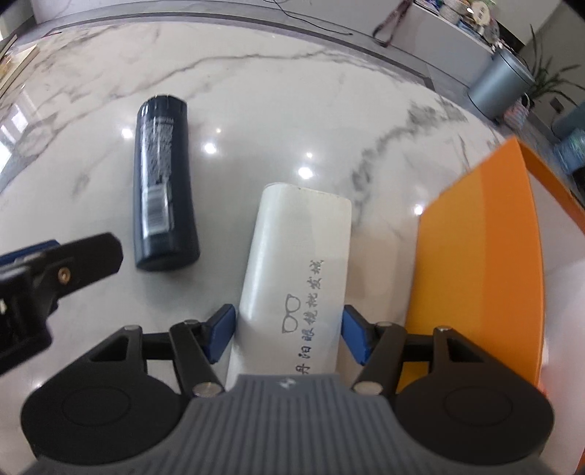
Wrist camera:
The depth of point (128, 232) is 0.165 m.
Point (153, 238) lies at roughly 0.138 m from the camera.
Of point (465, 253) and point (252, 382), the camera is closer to point (252, 382).
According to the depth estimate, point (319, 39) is 0.964 m from the camera.
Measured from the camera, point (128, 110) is 0.197 m away.
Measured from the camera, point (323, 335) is 0.132 m away.
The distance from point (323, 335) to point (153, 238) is 0.104 m.
